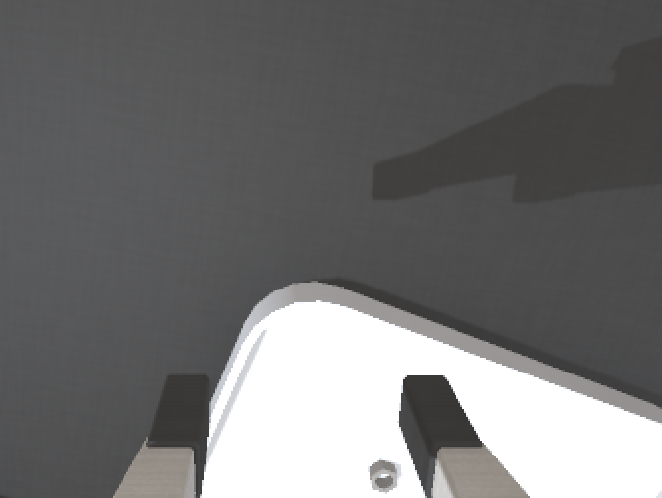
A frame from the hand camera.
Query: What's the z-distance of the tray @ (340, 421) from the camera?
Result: 25.9 cm
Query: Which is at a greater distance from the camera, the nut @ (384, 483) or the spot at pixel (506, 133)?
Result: The nut @ (384, 483)
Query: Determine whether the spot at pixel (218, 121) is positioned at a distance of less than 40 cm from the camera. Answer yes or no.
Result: Yes
